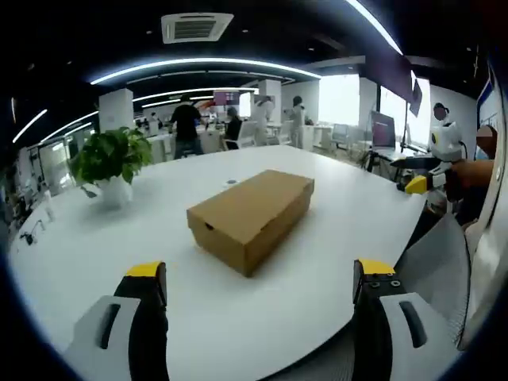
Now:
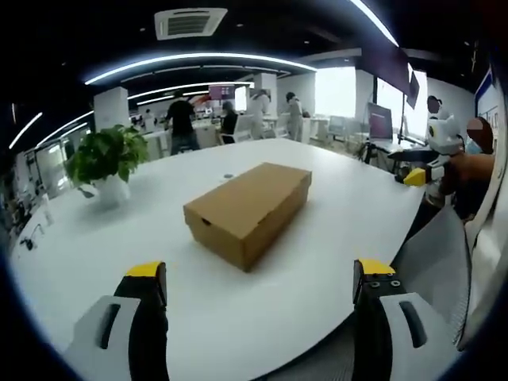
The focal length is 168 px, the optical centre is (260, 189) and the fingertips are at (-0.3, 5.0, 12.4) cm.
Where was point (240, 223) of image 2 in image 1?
[243, 228]
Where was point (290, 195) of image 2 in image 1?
[292, 203]
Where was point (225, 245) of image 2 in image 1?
[228, 250]
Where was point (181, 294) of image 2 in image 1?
[182, 295]
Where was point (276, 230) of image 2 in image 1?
[278, 237]
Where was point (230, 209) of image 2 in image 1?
[233, 215]
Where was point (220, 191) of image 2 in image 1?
[223, 197]
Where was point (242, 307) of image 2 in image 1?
[243, 310]
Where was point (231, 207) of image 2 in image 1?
[234, 213]
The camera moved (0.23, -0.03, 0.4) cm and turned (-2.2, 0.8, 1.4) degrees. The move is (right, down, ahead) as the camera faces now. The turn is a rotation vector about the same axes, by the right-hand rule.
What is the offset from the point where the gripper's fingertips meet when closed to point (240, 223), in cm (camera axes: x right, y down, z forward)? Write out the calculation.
Match in image 1: (243, 228)
Lens distortion: small
Corrected for the turn = (243, 228) rotated by (2.2, -0.8, -1.4) degrees = (242, 222)
Shift in x = 242 - 240 = 2 px, too small to triangulate
Depth by eye ≈ 26.2 cm
Right of the camera ≈ -3.0 cm
Down from the camera ≈ 5.4 cm
Offset = (right, down, depth) - fingertips = (-3.0, 5.4, 26.2) - (-0.3, 5.0, 12.4) = (-2.7, 0.4, 13.8) cm
Between the fingers? no
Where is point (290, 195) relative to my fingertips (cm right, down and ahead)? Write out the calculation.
Match in image 1: (292, 203)
Lens distortion: small
Corrected for the turn = (292, 203) rotated by (2.2, -0.8, -1.4) degrees = (290, 196)
Shift in y = 196 - 195 = 1 px, too small to triangulate
Depth by eye ≈ 34.6 cm
Right of the camera = (x - centre x) × depth / focal length = (290 - 260) × 34.6 / 168 = 6.2 cm
Down from the camera = (y - centre y) × depth / focal length = (195 - 189) × 34.6 / 168 = 1.2 cm
Offset = (right, down, depth) - fingertips = (6.2, 1.2, 34.6) - (-0.3, 5.0, 12.4) = (6.5, -3.8, 22.2) cm
Between the fingers? no
